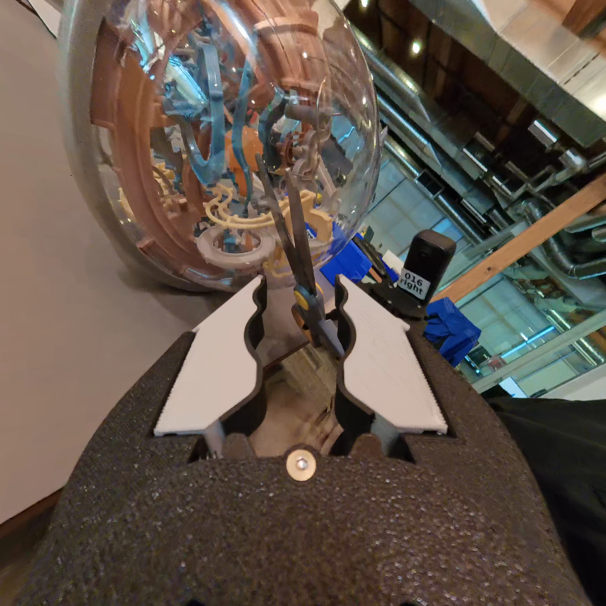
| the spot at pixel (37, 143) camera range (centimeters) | 19.0 |
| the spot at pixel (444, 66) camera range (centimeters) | 344.8 |
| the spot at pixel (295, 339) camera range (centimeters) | 30.1 |
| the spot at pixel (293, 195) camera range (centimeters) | 13.1 |
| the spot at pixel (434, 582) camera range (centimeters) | 3.8 |
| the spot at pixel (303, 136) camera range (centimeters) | 13.4 |
